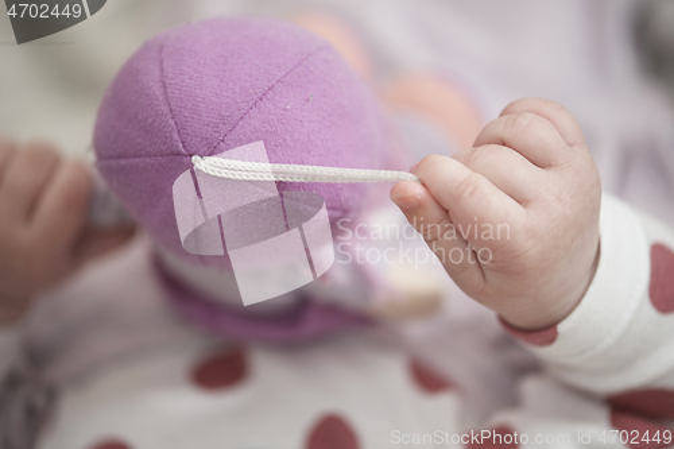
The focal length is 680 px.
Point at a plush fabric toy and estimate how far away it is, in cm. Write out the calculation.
Pixel: (225, 117)
Edges: (233, 18), (239, 333)
Size in the image = √((239 − 233)² + (333 − 18)²) = 315 px
Real size ≈ 8.5 cm
Distance = focal length × real size / size in the image = 680 × 8.5 / 315 = 18.3 cm
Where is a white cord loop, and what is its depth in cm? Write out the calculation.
Pixel: (291, 171)
Edges: (194, 166), (418, 180)
Size in the image = √((418 − 194)² + (180 − 166)²) = 224 px
Real size ≈ 5.8 cm
Distance = focal length × real size / size in the image = 680 × 5.8 / 224 = 17.6 cm
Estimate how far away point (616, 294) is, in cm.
21.5
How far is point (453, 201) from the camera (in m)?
0.182
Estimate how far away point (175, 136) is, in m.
0.175
